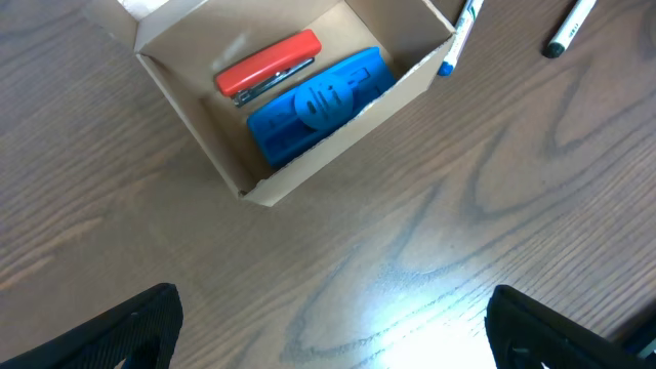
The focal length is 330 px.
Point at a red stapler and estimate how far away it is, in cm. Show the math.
Location: (269, 67)
Edge pixels: (221, 95), (316, 37)
Apparent size = √((316 − 221)² + (95 − 37)²) = 111 px
Real size ≈ 10.3 cm
Depth = focal length × real size ÷ apparent size = 330 × 10.3 ÷ 111 = 30.6 cm
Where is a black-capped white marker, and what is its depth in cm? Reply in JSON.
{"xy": [569, 25], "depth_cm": 31.3}
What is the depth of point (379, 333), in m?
0.300
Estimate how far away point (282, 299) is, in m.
0.310
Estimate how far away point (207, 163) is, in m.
0.331
